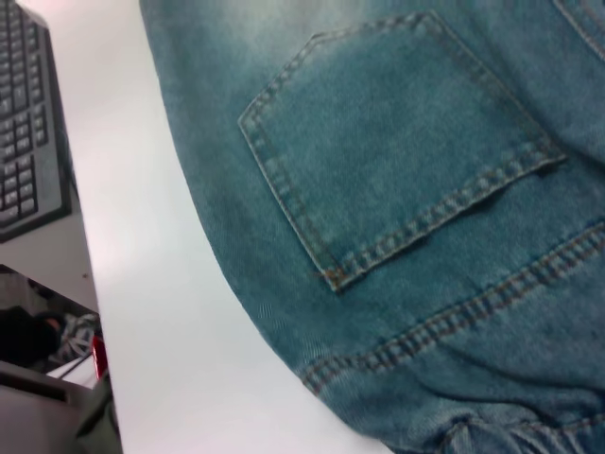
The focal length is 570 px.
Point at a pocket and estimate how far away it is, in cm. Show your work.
Position in the image: (385, 130)
Edges: (274, 194), (486, 68)
Span in pixels = √((486 - 274)² + (194 - 68)²) = 247 px
True span ≈ 12.1 cm
Depth = focal length × true span / span in pixels = 570 × 12.1 / 247 = 27.9 cm
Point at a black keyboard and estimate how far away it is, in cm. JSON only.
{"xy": [34, 188], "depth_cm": 65.5}
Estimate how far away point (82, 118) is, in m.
0.362
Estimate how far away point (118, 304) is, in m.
0.294
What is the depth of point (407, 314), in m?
0.241
